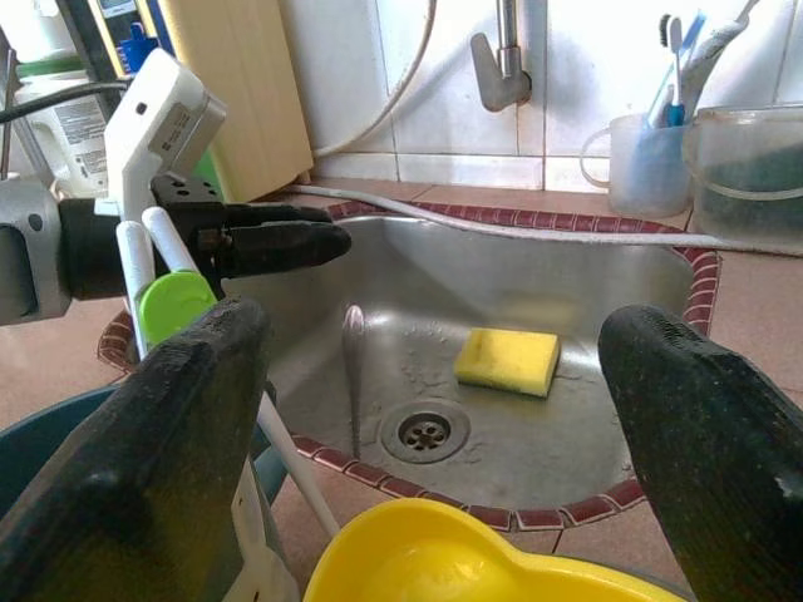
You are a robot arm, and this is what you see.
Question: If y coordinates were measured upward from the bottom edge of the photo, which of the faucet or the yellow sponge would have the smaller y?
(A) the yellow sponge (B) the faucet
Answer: A

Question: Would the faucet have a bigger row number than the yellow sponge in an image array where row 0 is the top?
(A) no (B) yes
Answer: A

